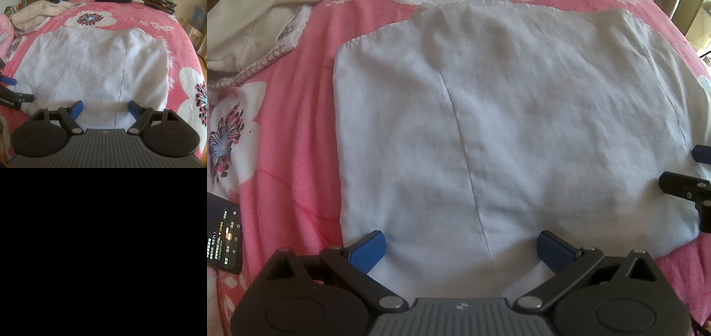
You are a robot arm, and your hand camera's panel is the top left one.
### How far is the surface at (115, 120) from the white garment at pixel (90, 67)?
Looks like 4.4 in.

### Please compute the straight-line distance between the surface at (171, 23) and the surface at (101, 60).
I get 18.0 in.

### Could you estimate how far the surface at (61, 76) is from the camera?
I'd say 7.3 in.

